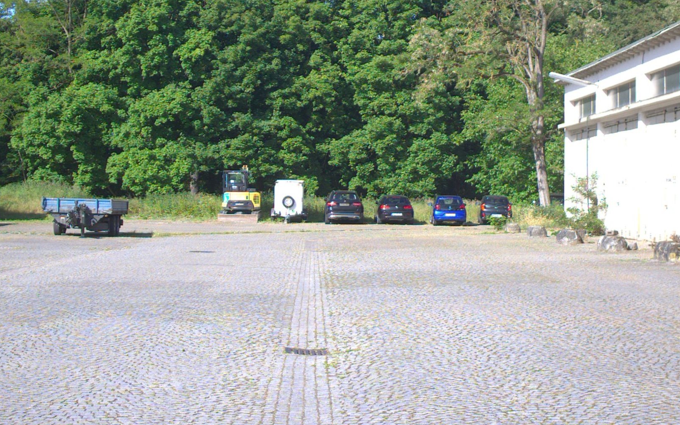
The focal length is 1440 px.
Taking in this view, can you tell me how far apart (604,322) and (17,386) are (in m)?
7.72

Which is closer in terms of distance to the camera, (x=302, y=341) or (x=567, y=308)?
(x=302, y=341)

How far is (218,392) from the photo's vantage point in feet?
37.6

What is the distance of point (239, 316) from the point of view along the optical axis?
18.6 meters

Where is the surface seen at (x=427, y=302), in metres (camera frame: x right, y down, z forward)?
(1.24, 1.28, 20.47)

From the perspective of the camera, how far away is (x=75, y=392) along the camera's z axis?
1124cm

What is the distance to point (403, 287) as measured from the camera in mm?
23642

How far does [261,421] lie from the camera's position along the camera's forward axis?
32.8ft

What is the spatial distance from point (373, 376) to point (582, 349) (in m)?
2.58

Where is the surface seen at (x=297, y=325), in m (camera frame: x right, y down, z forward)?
(-0.51, 1.37, 17.60)

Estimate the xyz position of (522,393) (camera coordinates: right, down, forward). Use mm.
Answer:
(1413, 1393, 11162)

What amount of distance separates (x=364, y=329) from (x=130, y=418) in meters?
7.32

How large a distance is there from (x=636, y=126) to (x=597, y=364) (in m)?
32.6

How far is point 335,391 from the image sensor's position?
1182 cm

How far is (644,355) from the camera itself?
13.4m

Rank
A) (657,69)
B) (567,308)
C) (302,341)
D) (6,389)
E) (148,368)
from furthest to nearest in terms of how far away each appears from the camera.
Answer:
(657,69) > (567,308) > (302,341) > (148,368) > (6,389)

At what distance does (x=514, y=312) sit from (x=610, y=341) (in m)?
3.83

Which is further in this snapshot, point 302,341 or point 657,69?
point 657,69

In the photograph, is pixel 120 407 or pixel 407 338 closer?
pixel 120 407

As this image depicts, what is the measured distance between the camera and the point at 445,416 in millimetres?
10169

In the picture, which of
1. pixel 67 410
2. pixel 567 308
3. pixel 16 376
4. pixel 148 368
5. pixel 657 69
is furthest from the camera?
pixel 657 69

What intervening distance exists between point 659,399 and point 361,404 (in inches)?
86.9

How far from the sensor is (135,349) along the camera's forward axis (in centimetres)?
1442
